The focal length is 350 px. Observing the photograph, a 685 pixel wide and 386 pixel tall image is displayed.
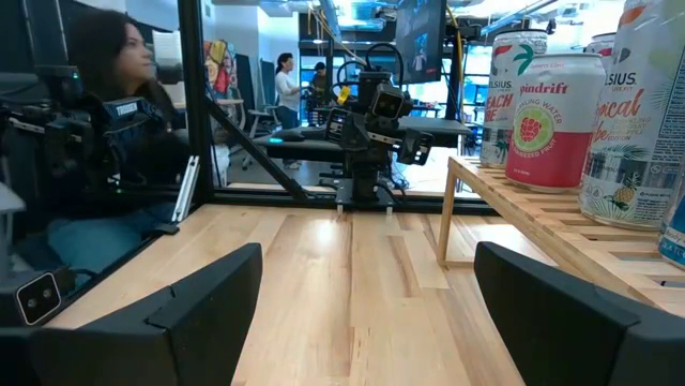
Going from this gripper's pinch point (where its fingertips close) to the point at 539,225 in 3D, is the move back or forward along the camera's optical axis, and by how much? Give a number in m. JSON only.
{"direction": "forward", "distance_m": 0.138}

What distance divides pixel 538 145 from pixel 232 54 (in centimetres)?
548.3

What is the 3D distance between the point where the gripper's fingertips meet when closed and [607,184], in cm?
21.9

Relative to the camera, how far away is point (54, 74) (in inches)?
23.19

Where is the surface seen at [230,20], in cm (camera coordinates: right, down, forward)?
(-167.3, -267.9, 527.8)

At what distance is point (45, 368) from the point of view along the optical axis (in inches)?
1.45

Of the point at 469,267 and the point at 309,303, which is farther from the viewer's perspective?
the point at 469,267

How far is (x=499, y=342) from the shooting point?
1.210 feet

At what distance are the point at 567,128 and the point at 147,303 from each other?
0.34m

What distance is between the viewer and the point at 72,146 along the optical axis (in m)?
0.61

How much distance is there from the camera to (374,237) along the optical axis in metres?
0.63

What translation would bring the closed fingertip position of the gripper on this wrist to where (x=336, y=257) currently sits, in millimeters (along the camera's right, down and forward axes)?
(-15, 81, 441)

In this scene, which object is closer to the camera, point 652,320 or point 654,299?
point 652,320

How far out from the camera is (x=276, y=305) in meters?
0.42

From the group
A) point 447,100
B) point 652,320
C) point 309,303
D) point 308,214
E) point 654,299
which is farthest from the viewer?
point 447,100

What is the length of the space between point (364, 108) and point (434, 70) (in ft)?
1.85

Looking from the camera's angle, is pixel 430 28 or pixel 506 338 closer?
pixel 506 338

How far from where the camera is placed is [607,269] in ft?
0.59

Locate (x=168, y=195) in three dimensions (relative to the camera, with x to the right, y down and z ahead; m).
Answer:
(-0.388, 0.001, 0.781)

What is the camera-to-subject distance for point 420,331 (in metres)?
0.38

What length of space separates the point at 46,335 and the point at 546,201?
0.34 meters

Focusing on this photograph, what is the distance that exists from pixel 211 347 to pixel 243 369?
29.1 cm

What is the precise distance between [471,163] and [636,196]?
225 millimetres

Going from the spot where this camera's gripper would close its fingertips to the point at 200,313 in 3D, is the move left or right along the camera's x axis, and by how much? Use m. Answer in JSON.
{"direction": "left", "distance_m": 0.038}

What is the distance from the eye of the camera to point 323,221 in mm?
698

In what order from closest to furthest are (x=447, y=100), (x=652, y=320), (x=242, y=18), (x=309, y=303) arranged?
(x=652, y=320) < (x=309, y=303) < (x=447, y=100) < (x=242, y=18)

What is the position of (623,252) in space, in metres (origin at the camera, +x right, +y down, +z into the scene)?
(0.168, 0.034, 0.202)
